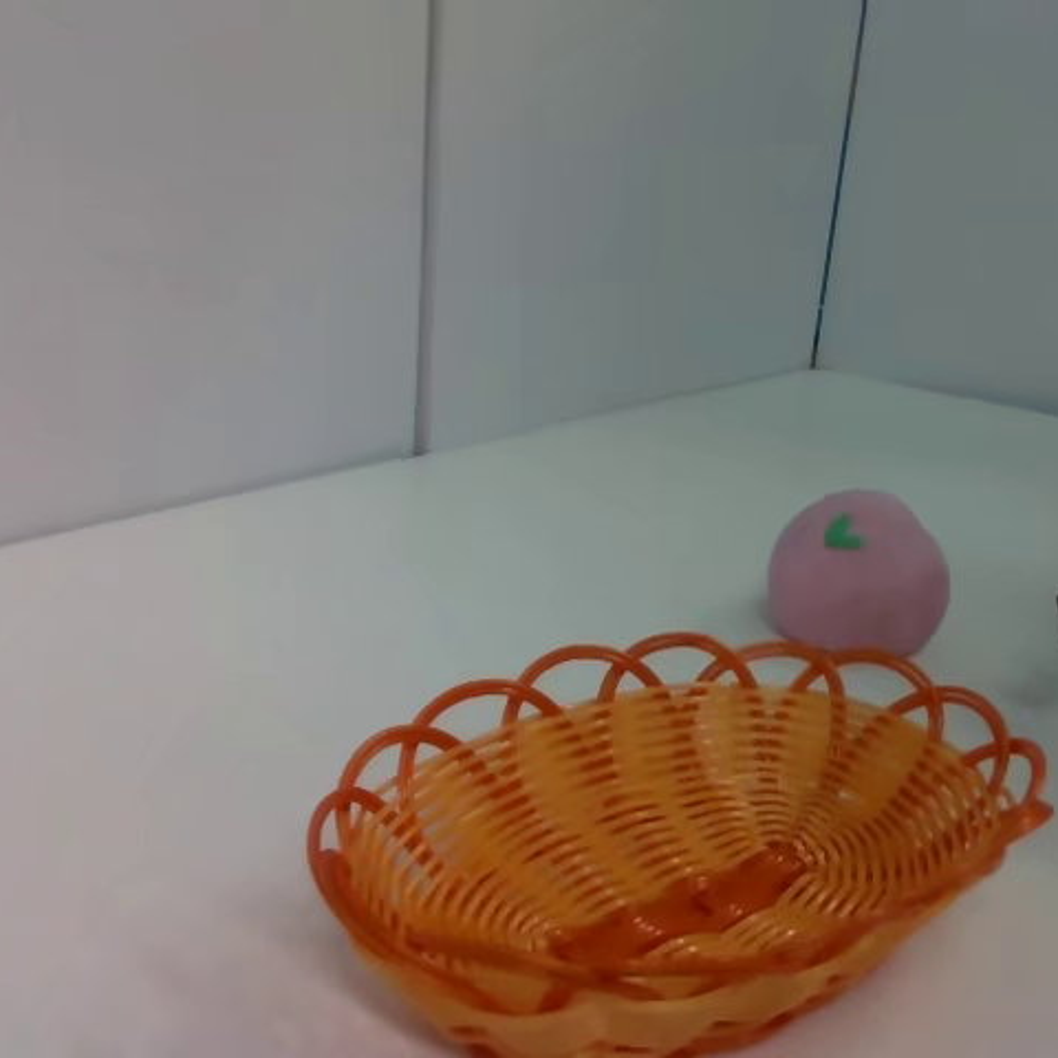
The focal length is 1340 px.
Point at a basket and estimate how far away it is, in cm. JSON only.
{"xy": [655, 869], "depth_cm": 31.6}
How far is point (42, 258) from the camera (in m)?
0.463
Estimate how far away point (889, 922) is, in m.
0.261
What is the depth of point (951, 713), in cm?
42.3
